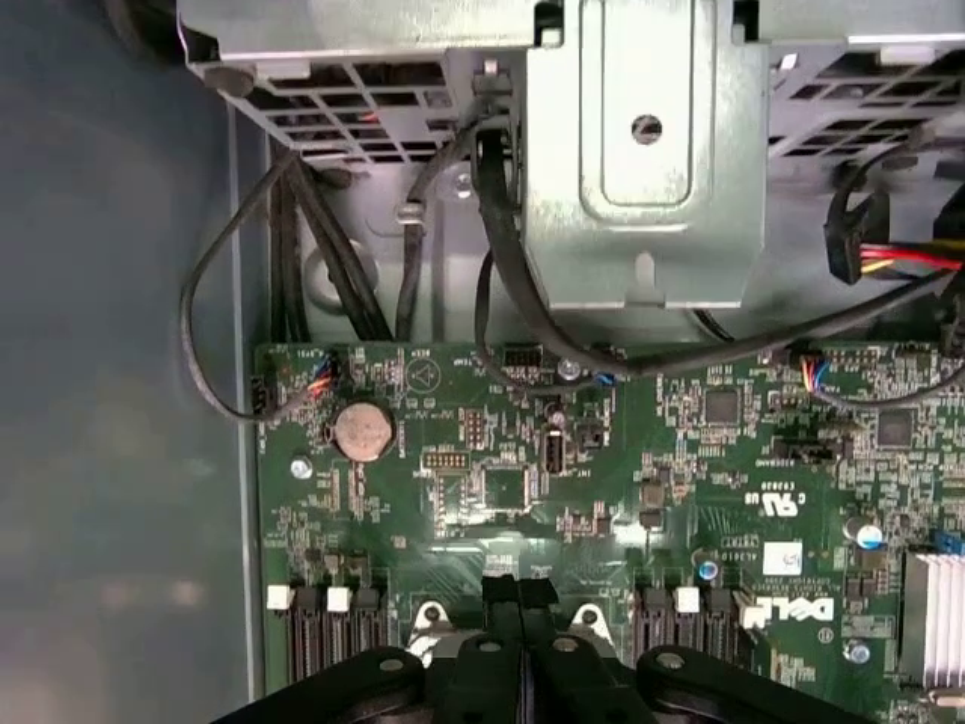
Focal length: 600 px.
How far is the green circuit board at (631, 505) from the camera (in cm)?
20.9
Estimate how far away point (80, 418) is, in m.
0.128
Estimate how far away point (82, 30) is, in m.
0.129
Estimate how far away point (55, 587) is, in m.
0.120
